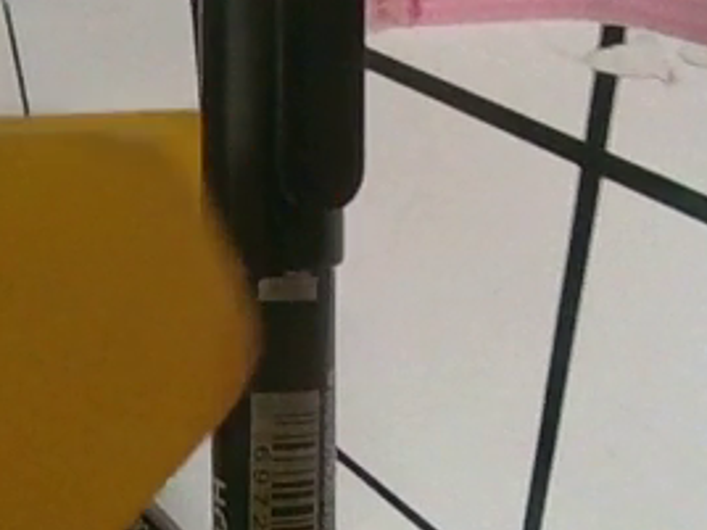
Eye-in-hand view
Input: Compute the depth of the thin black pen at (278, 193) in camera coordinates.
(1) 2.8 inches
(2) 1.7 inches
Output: 1
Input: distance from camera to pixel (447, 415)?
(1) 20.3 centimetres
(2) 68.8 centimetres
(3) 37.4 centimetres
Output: 1
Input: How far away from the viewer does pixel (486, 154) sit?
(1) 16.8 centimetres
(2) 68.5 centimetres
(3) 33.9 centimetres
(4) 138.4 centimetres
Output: 1
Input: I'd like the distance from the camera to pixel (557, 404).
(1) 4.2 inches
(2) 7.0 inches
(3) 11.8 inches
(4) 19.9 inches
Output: 2
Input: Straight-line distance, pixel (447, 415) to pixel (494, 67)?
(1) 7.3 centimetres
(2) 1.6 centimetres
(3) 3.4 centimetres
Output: 1
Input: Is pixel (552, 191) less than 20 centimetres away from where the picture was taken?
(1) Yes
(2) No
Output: 1
